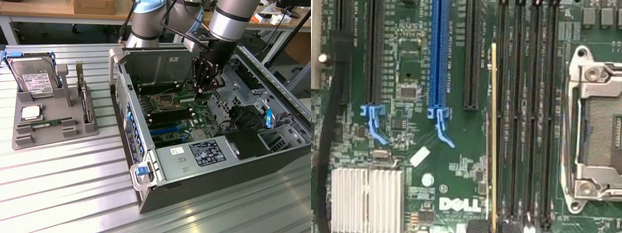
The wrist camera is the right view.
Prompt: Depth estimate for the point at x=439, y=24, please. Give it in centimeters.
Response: 25.5

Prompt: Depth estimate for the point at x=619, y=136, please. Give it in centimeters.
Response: 25.5

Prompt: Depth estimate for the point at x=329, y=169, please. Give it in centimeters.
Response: 27.2

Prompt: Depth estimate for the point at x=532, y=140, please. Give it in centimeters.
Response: 25.9

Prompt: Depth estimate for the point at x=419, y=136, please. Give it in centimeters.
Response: 26.7

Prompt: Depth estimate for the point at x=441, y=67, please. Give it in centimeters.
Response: 25.7

